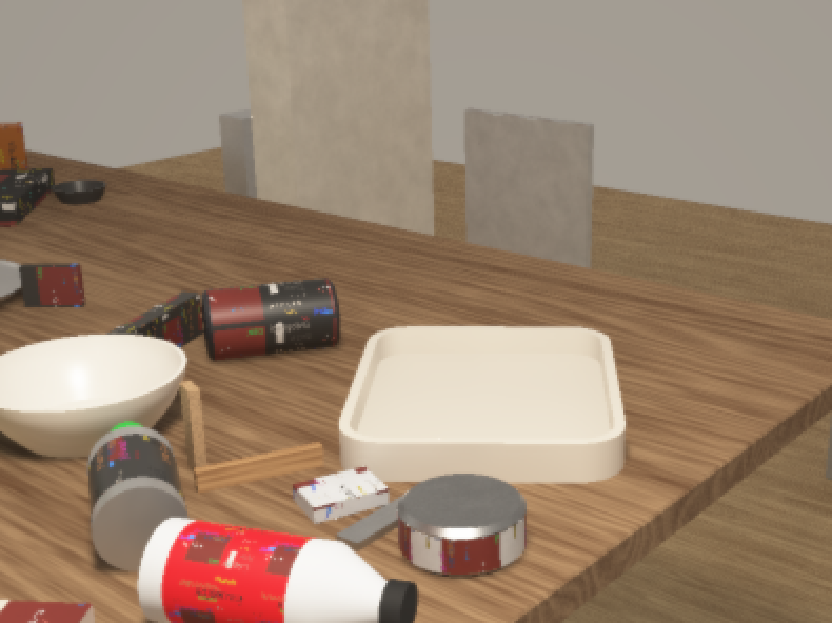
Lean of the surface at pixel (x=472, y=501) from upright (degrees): 90 deg
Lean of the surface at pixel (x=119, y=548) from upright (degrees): 0 deg
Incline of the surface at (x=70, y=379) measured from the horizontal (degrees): 54 deg
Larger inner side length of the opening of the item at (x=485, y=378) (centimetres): 23.5 cm
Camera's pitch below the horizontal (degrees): 19 deg
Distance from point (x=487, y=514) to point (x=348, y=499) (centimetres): 11.9 cm
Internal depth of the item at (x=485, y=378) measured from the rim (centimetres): 2.3 cm
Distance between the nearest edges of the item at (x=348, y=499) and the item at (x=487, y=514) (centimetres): 3.8 cm
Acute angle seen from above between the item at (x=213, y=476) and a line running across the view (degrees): 24 deg
